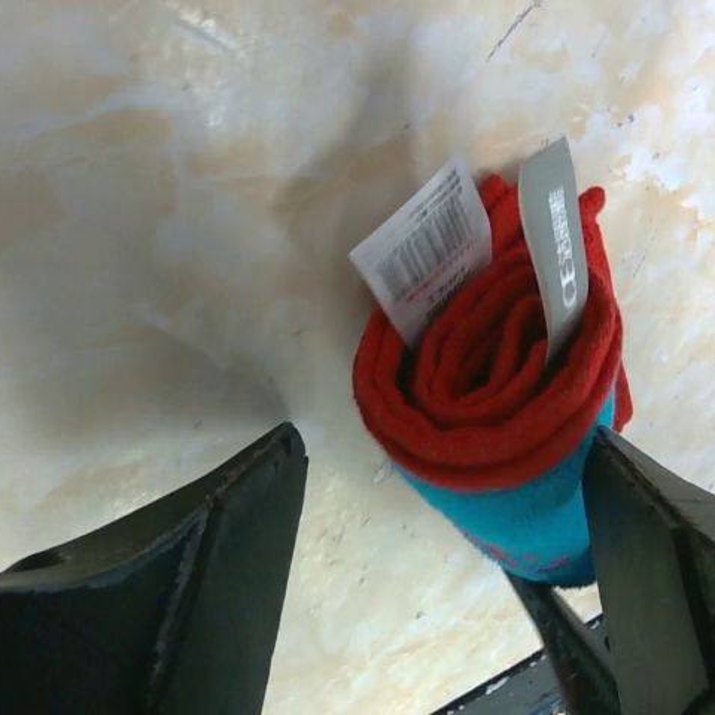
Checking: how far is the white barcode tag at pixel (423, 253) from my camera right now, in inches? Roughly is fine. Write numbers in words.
six inches
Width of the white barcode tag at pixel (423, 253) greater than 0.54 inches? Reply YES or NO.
YES
